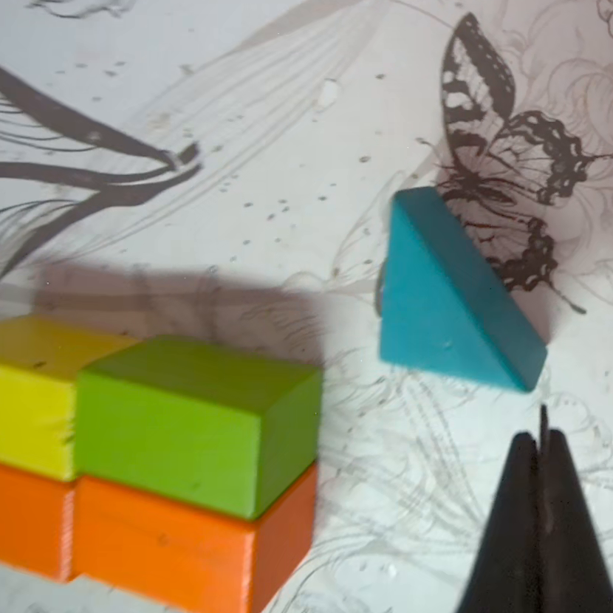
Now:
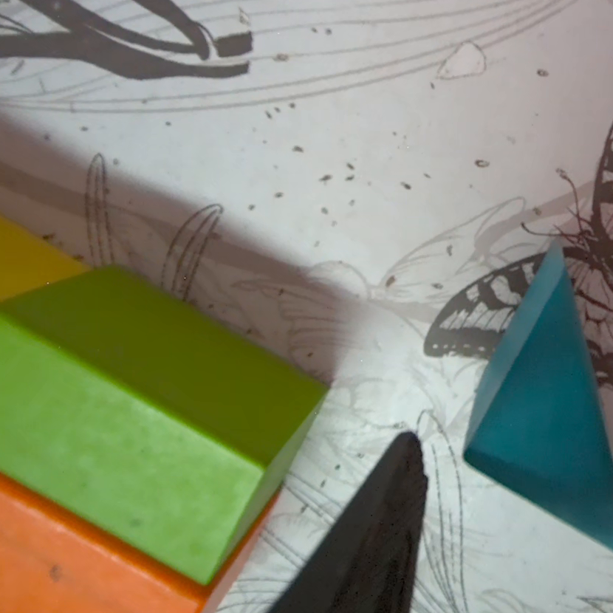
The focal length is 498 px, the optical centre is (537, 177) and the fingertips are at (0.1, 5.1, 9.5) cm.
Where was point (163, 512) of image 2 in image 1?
[210, 471]
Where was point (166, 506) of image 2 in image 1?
[210, 466]
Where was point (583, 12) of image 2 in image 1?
[390, 22]
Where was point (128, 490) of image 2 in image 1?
[186, 464]
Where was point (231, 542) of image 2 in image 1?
[262, 483]
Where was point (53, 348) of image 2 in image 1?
[119, 381]
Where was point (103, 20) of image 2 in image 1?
[113, 175]
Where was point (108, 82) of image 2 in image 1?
[127, 213]
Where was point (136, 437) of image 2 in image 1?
[182, 425]
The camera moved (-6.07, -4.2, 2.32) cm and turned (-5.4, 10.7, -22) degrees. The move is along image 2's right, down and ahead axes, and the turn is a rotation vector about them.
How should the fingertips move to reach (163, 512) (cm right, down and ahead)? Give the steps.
In image 1: (210, 471)
Lens distortion: small
Without the rotation = (210, 471) rotated by (5.4, -10.7, 22) degrees = (-20, 279)
Parallax in y = 279 - 512 = -233 px
Pixels from centre = 279 - 177 = 102 px
Depth = (focal length * move down - pixels from centre * move ahead) / parallax = (498 * (-4.2) - 102 * 2.32) / (-233) = (-2091.6 - 236.64) / (-233) = -2328.24 / (-233) = 10.0 cm
Right of the camera: about -7.5 cm
Down from the camera: about 6.3 cm
From the fingertips = (right, down, depth) - fingertips = (-7.5, 6.3, 10.0) - (0.1, 5.1, 9.5) = (-7.6, 1.2, 0.5) cm
Is that point where the fingertips would close? no
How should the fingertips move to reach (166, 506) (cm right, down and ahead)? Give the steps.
In image 1: (210, 466)
Lens distortion: small
Without the rotation = (210, 466) rotated by (5.4, -10.7, 22) degrees = (-18, 274)
Parallax in y = 274 - 506 = -232 px
Pixels from centre = 274 - 177 = 97 px
Depth = (focal length * move down - pixels from centre * move ahead) / parallax = (498 * (-4.2) - 97 * 2.32) / (-232) = (-2091.6 - 225.04) / (-232) = -2316.64 / (-232) = 10.0 cm
Right of the camera: about -7.5 cm
Down from the camera: about 6.2 cm
From the fingertips = (right, down, depth) - fingertips = (-7.5, 6.2, 10.0) - (0.1, 5.1, 9.5) = (-7.6, 1.1, 0.5) cm
Is that point where the fingertips would close? no
